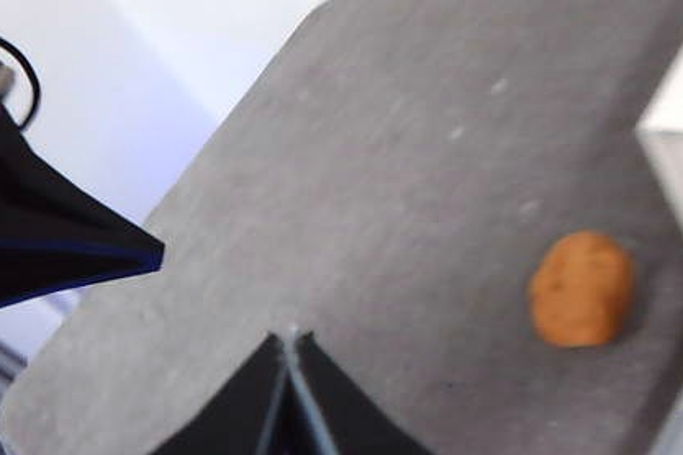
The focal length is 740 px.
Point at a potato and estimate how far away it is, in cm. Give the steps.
Position in the image: (580, 288)
Edges: (581, 229), (581, 347)
Span in the image = 347 - 229 = 118 px
True span ≈ 8.5 cm
Distance from the camera = focal length × true span / span in the image = 740 × 8.5 / 118 = 53.3 cm
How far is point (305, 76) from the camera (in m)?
1.018
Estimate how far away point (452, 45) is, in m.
0.863
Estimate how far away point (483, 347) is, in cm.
57.4
